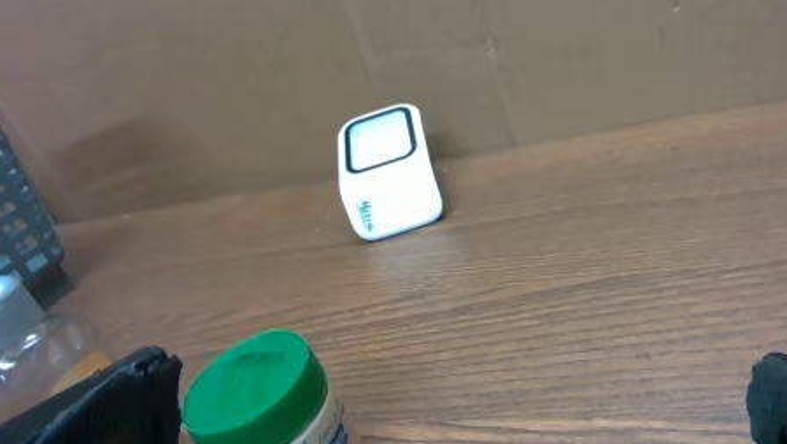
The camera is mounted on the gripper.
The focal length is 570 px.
Relative to the gripper's fingertips, the jar at x=270, y=430 is positioned 95 mm left, 142 mm down and 111 mm forward.
